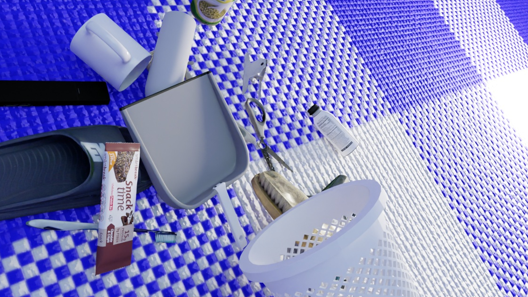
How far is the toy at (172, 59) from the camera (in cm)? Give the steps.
Opposite edges: (174, 25), (168, 86)
Real size across the view ≈ 10.4 cm
Size in pixels = √((174 − 168)² + (86 − 25)²) = 61 px
Focal length ≈ 430 px
Distance = focal length × real size / size in pixels = 430 × 10.4 / 61 = 73.3 cm
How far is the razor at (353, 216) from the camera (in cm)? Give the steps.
Opposite edges: (353, 213), (336, 280)
Real size across the view ≈ 11.8 cm
Size in pixels = √((353 − 336)² + (280 − 213)²) = 69 px
Distance = focal length × real size / size in pixels = 430 × 11.8 / 69 = 73.5 cm
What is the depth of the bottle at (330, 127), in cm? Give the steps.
Opposite edges: (311, 106), (352, 151)
Real size across the view ≈ 11.8 cm
Size in pixels = √((352 − 311)² + (151 − 106)²) = 61 px
Distance = focal length × real size / size in pixels = 430 × 11.8 / 61 = 83.2 cm
